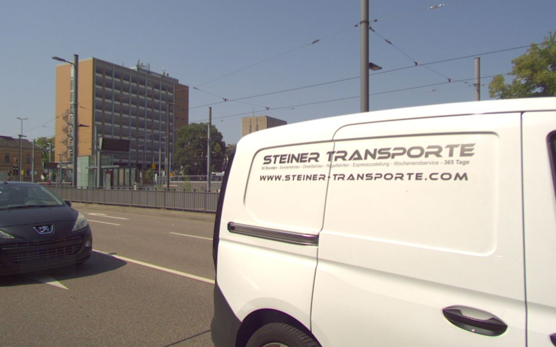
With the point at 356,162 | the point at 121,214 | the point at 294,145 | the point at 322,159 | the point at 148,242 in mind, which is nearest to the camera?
the point at 356,162

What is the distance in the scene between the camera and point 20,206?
7741mm

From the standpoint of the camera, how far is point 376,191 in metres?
1.87

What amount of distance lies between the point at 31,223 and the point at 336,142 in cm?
547

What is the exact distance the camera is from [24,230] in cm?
579

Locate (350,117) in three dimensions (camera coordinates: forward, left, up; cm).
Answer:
(221, -38, 29)

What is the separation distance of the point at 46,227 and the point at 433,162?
5972 mm

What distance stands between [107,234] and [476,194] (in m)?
11.3

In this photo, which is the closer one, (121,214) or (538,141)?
(538,141)

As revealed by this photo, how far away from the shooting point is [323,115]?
2430mm

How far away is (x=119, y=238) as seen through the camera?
408 inches

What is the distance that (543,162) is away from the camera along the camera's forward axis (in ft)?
5.07

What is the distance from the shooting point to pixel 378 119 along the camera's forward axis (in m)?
2.08

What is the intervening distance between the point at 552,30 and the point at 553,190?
1.95 ft

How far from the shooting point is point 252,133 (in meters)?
2.68

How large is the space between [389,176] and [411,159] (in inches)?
4.8

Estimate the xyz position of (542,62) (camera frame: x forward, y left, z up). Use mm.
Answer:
(1600, -1008, 412)

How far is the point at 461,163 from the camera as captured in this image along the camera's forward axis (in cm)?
167

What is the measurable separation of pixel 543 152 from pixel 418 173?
1.51 feet

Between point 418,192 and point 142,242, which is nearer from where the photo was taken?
point 418,192

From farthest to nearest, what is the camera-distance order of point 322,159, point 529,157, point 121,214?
point 121,214, point 322,159, point 529,157

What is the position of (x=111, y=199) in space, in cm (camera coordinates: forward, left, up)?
(2161, 856, -128)
